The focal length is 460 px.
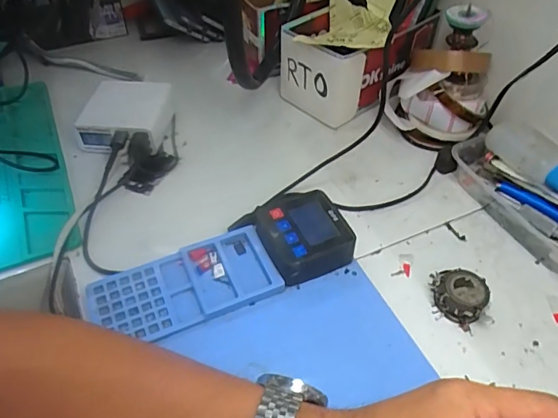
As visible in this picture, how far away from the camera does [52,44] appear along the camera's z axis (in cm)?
71.5

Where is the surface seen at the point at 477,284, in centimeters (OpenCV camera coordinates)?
(16.2, 6.1, 37.9)

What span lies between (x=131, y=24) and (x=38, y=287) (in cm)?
47.6

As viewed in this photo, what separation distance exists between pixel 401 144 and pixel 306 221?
195 millimetres

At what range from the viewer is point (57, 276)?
1.393 feet

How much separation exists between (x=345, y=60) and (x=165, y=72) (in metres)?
0.29

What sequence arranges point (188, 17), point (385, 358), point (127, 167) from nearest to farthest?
point (385, 358) < point (127, 167) < point (188, 17)

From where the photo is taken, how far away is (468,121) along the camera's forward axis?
515 millimetres

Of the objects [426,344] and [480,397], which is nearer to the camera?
[480,397]

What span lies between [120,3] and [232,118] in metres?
0.30

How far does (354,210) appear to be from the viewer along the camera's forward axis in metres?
0.46

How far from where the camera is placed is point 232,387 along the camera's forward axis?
0.885ft

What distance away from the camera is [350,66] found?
49.8 centimetres

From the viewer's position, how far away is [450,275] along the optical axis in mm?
387

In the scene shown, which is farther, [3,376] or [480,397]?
[3,376]

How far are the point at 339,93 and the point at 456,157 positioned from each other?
14.6 cm

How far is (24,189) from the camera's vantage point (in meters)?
0.48

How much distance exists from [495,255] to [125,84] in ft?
1.46

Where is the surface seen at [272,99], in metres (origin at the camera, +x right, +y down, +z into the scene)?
(-0.009, -0.138, 0.579)

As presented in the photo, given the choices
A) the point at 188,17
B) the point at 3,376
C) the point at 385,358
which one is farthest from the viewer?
the point at 188,17

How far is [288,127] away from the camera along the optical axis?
0.55m

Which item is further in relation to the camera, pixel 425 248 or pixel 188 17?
pixel 188 17

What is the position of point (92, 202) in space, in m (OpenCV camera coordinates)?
(-0.184, -0.007, 0.457)
